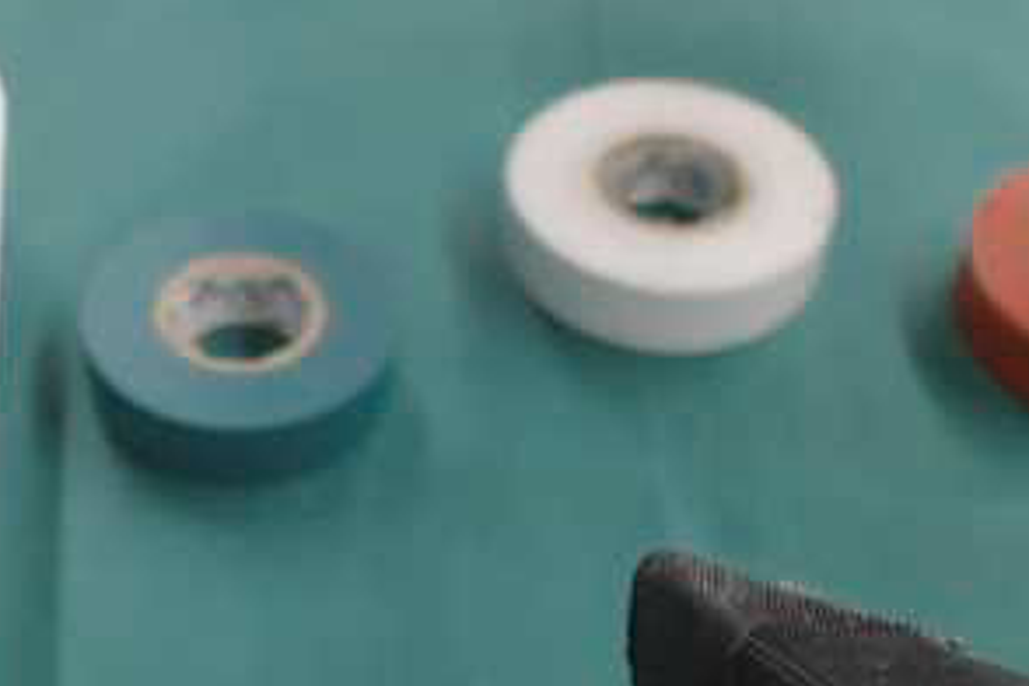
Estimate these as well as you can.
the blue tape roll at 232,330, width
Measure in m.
about 0.067 meters

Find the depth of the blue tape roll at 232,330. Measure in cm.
about 51.4 centimeters

